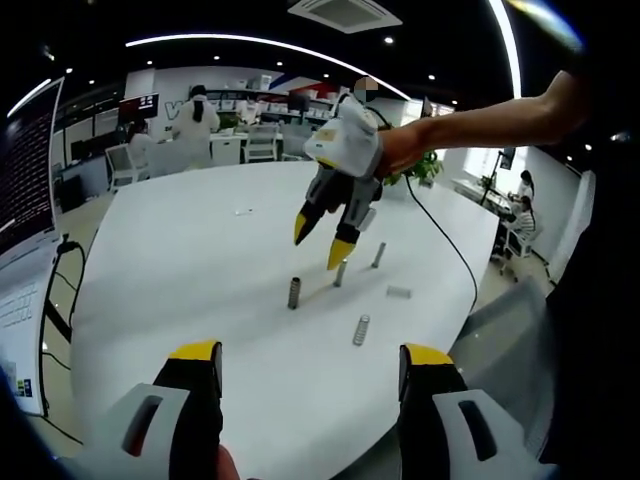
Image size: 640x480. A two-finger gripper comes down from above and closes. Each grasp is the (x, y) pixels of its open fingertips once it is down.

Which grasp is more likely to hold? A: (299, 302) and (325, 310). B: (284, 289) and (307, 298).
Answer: B

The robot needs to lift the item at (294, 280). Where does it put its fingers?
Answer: [[276, 295], [311, 295]]

